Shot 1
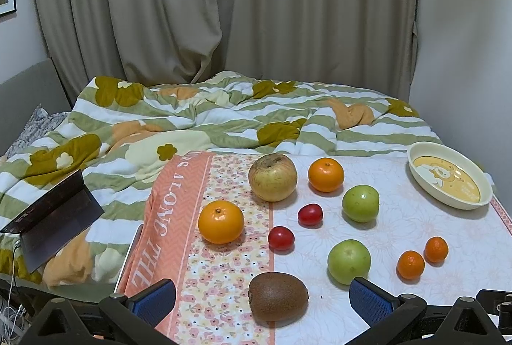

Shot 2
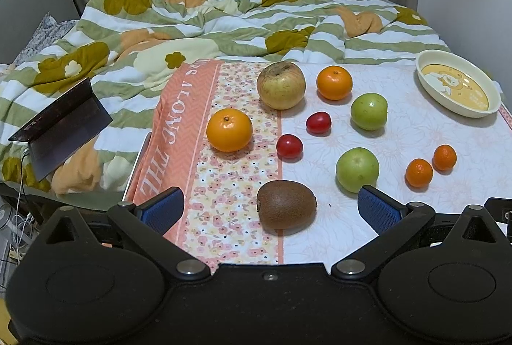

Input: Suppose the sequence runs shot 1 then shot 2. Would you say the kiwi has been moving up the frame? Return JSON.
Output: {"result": "yes"}
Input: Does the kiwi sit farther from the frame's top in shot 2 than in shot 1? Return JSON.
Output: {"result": "no"}
